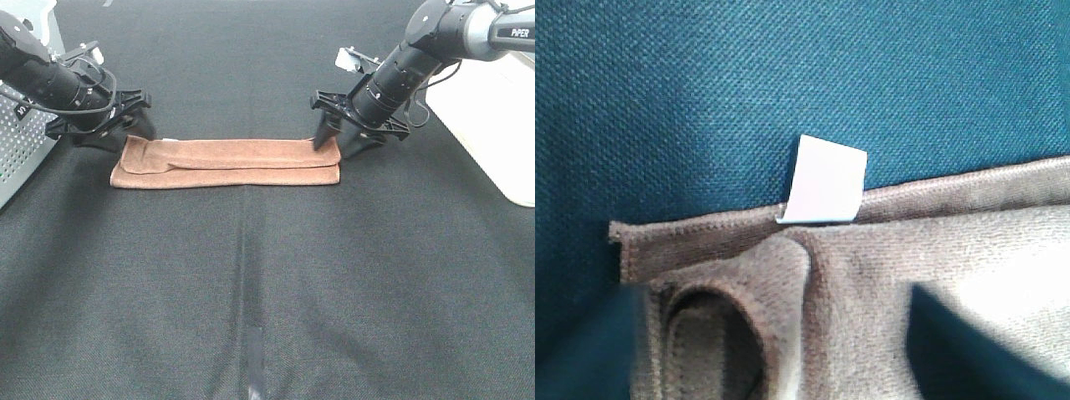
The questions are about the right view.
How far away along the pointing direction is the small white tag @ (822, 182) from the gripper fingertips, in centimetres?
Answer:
6.7 centimetres more.
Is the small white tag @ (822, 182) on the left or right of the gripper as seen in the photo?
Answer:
It's right for the small white tag @ (822, 182).
